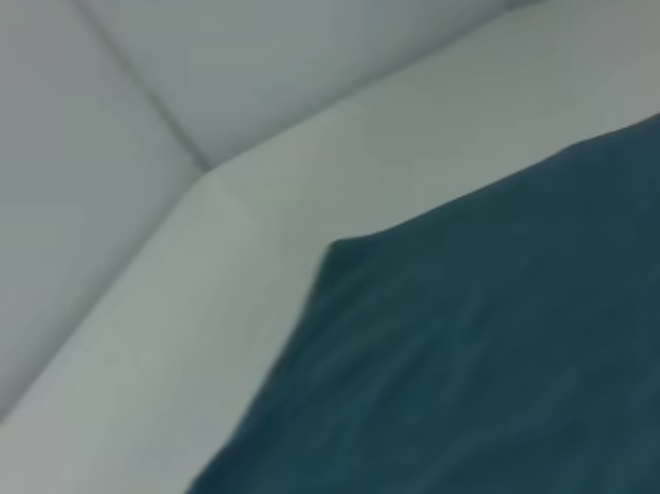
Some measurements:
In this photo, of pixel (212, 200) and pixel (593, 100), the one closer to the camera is pixel (593, 100).
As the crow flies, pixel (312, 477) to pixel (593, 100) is 307 mm.
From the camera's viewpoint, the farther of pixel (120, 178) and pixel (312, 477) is pixel (120, 178).
